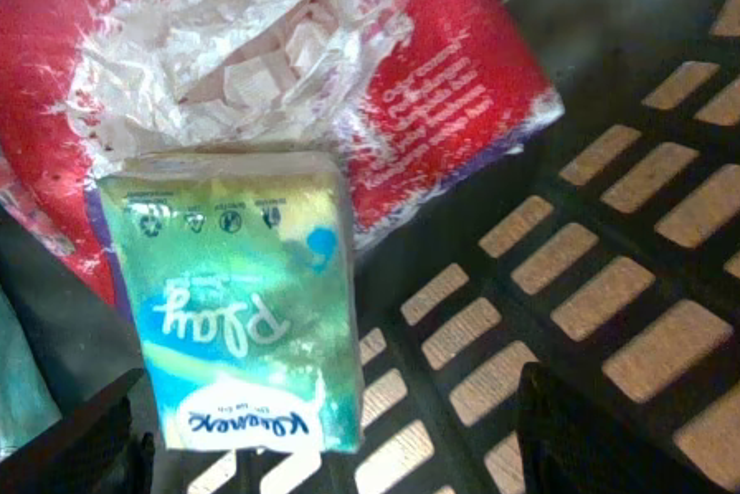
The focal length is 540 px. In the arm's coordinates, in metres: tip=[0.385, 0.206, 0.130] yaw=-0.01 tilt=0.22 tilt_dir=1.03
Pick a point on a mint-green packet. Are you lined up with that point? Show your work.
Mint-green packet: pixel (230, 223)
Where the gripper would land: (325, 341)
Offset right in the picture ≈ -0.018 m
Offset up in the picture ≈ 0.026 m
Picture right, in the arm's axes = (cos(yaw), sin(yaw)) = (cos(-0.01), sin(-0.01)) = (1.000, -0.010)
Picture up, in the arm's axes = (-sin(yaw), cos(yaw)) = (0.010, 1.000)
Move = offset right · picture right + offset up · picture up = -0.018 · (1.000, -0.010) + 0.026 · (0.010, 1.000) = (-0.018, 0.026) m
Target = tip + move = (0.385, 0.206) + (-0.018, 0.026) = (0.367, 0.232) m
Distance to move = √((-0.018)² + 0.026²) = 0.032 m
Lined up (within 0.02 m)? 0.032 ≥ 0.02, so no
